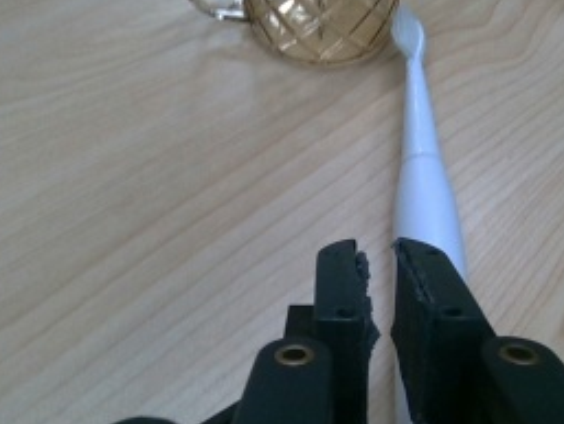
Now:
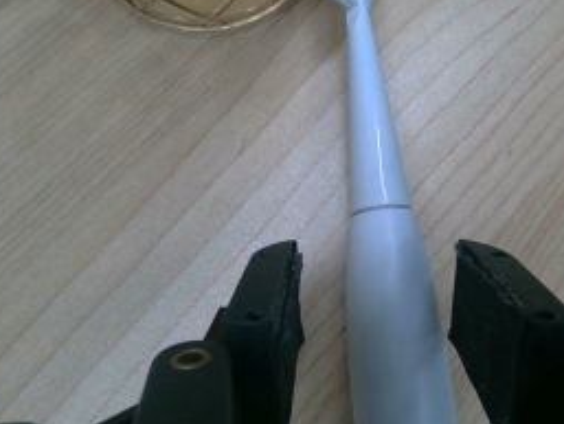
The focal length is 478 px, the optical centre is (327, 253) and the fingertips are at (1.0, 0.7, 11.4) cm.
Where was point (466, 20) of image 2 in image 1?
[482, 82]
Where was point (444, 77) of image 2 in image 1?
[466, 110]
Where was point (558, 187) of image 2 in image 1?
[544, 181]
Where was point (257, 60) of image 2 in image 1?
[344, 88]
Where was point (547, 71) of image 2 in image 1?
[535, 115]
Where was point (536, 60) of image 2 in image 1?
[528, 108]
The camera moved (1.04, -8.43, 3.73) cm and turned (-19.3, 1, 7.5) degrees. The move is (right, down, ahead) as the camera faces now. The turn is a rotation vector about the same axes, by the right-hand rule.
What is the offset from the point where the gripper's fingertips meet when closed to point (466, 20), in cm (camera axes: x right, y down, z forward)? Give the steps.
In image 1: (482, 82)
Lens distortion: small
Corrected for the turn = (482, 82) rotated by (19.3, -1, -7.5) degrees = (465, -156)
Parallax in y = -156 - 20 = -176 px
Pixels from centre = -156 - 253 = -409 px
Depth = (focal length * move down - pixels from centre * move ahead) / parallax = (478 * (-8.43) - (-409) * 3.73) / (-176) = (-4029.54 - (-1525.57)) / (-176) = -2503.97 / (-176) = 14.2 cm
Right of the camera = (x - centre x) * depth / focal length = (466 - 327) * 14.2 / 478 = 4.1 cm
Down from the camera = (y - centre y) * depth / focal length = (20 - 253) * 14.2 / 478 = -6.9 cm
Offset = (right, down, depth) - fingertips = (4.1, -6.9, 14.2) - (1.0, 0.7, 11.4) = (3.1, -7.6, 2.8) cm
Between the fingers? no
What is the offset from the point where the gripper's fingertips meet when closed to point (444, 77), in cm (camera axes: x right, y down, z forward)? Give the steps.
In image 1: (466, 110)
Lens distortion: small
Corrected for the turn = (466, 110) rotated by (19.3, -1, -7.5) degrees = (447, -113)
Parallax in y = -113 - 77 = -190 px
Pixels from centre = -113 - 253 = -366 px
Depth = (focal length * move down - pixels from centre * move ahead) / parallax = (478 * (-8.43) - (-366) * 3.73) / (-190) = (-4029.54 - (-1365.18)) / (-190) = -2664.36 / (-190) = 14.0 cm
Right of the camera = (x - centre x) * depth / focal length = (444 - 327) * 14.0 / 478 = 3.4 cm
Down from the camera = (y - centre y) * depth / focal length = (77 - 253) * 14.0 / 478 = -5.2 cm
Offset = (right, down, depth) - fingertips = (3.4, -5.2, 14.0) - (1.0, 0.7, 11.4) = (2.4, -5.9, 2.6) cm
Between the fingers? no
